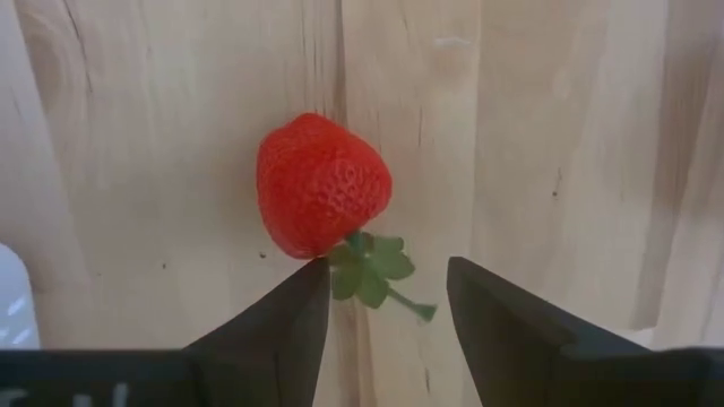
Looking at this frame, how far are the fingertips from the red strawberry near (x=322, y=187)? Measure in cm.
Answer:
about 3.3 centimeters
